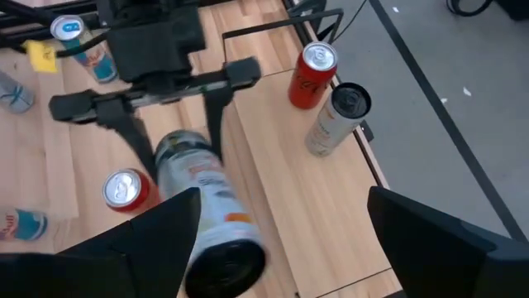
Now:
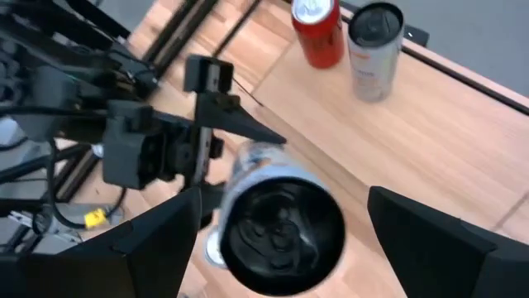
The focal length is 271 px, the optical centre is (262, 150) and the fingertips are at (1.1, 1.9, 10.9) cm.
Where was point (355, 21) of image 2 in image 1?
[341, 88]
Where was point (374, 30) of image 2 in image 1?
[349, 103]
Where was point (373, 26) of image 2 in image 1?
[349, 100]
